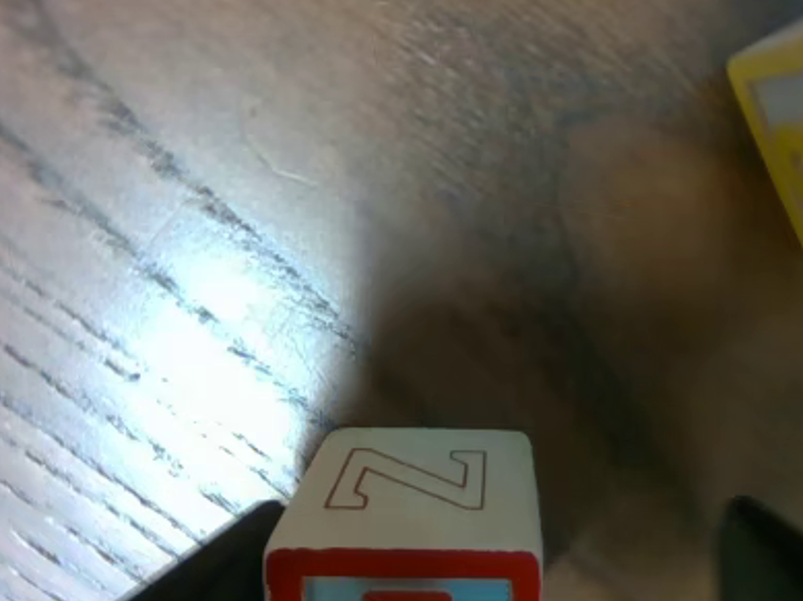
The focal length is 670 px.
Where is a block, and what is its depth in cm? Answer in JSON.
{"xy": [405, 544], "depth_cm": 7.1}
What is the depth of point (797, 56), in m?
0.068
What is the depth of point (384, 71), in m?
0.089
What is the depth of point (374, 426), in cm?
10.0
